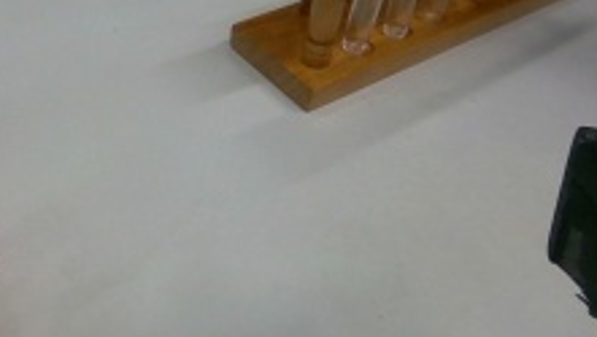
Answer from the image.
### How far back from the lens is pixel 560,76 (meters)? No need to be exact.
Its depth is about 0.35 m.

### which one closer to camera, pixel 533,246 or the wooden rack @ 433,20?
Pixel 533,246, I think.

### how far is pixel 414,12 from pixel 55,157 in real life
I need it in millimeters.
approx 215 mm

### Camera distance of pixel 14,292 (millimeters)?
203 mm.

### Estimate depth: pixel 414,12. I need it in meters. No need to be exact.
Depth: 0.34 m.

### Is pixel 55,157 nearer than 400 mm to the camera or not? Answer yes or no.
Yes.

